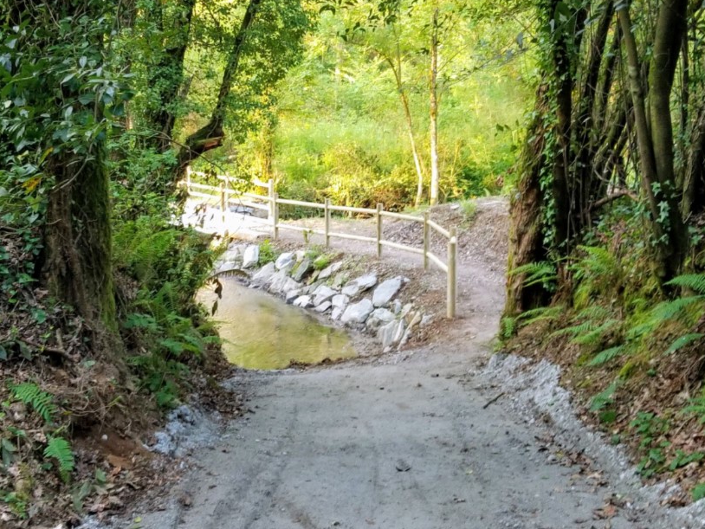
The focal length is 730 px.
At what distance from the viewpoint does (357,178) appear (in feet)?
72.6

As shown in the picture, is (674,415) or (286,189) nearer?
(674,415)

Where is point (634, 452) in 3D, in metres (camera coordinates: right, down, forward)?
(1.79, 1.18, 4.90)

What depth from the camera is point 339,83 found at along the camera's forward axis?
73.3 ft

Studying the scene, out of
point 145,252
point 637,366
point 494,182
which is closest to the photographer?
point 637,366

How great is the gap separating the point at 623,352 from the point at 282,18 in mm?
6846

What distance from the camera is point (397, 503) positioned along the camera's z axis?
4.54 meters

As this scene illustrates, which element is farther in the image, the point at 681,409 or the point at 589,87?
the point at 589,87

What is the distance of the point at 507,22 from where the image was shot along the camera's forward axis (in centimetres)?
1212

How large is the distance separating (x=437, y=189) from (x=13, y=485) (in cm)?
1749

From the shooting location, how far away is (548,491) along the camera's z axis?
473 centimetres

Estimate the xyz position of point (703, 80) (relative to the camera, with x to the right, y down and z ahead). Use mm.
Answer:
(2759, -1457, 5775)

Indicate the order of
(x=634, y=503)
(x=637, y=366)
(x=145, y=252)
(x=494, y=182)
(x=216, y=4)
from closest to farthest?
1. (x=634, y=503)
2. (x=637, y=366)
3. (x=145, y=252)
4. (x=216, y=4)
5. (x=494, y=182)

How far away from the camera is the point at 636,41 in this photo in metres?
6.00

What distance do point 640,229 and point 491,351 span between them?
292 centimetres

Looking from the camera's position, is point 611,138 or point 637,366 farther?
point 611,138

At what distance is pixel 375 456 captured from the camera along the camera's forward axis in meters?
5.48

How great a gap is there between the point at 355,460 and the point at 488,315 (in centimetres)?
657

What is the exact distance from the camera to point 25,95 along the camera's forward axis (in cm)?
400

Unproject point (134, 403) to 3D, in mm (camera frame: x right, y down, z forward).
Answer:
(-1583, 999, 5310)

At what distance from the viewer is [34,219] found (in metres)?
5.00

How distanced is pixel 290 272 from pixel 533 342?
10083 mm

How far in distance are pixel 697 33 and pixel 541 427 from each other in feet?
11.6
